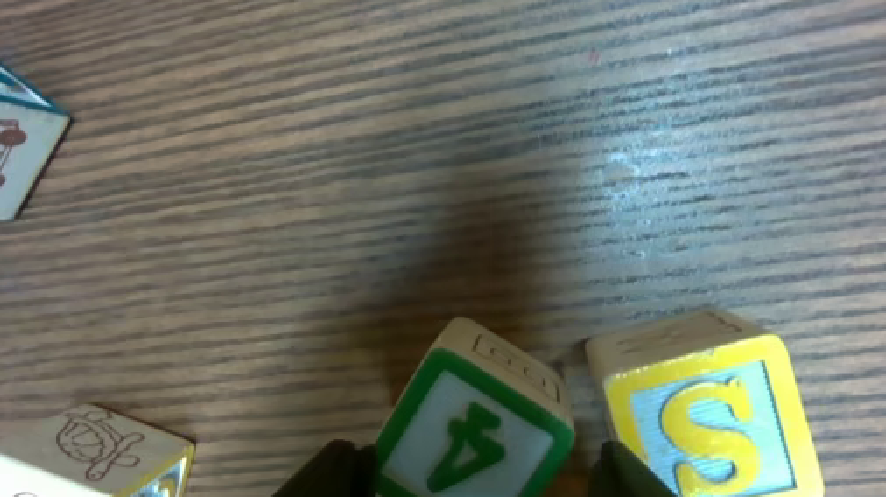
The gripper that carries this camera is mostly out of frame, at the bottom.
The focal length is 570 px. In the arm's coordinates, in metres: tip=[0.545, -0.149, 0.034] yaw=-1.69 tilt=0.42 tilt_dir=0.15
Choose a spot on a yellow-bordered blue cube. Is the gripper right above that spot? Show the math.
Yellow-bordered blue cube: pixel (694, 370)
Spot straight below the gripper: (460, 466)
Offset right in the image ≈ 0.039 m
Offset up in the image ≈ 0.018 m
Image right, in the arm's axes = (cos(yaw), sin(yaw)) = (cos(-1.69), sin(-1.69)) = (-0.119, -0.993)
Image up, in the arm's axes = (-sin(yaw), cos(yaw)) = (0.993, -0.119)
Move = offset right · image right + offset up · image up = 0.039 · (-0.119, -0.993) + 0.018 · (0.993, -0.119) = (0.013, -0.041) m
Target = tip + move = (0.545, -0.149) + (0.013, -0.041) = (0.558, -0.190) m
Distance to move = √(0.013² + (-0.041)²) = 0.043 m
Lined up (within 0.02 m)? 0.043 ≥ 0.02, so no
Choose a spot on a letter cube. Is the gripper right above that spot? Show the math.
Letter cube: pixel (79, 480)
Spot straight below the gripper: (460, 466)
Offset right in the image ≈ -0.076 m
Offset up in the image ≈ -0.009 m
Image right, in the arm's axes = (cos(yaw), sin(yaw)) = (cos(-1.69), sin(-1.69)) = (-0.119, -0.993)
Image up, in the arm's axes = (-sin(yaw), cos(yaw)) = (0.993, -0.119)
Move = offset right · image right + offset up · image up = -0.076 · (-0.119, -0.993) + (-0.009) · (0.993, -0.119) = (0.000, 0.077) m
Target = tip + move = (0.545, -0.149) + (0.000, 0.077) = (0.545, -0.072) m
Distance to move = √(0.000² + 0.077²) = 0.077 m
Lined up (within 0.02 m)? 0.077 ≥ 0.02, so no
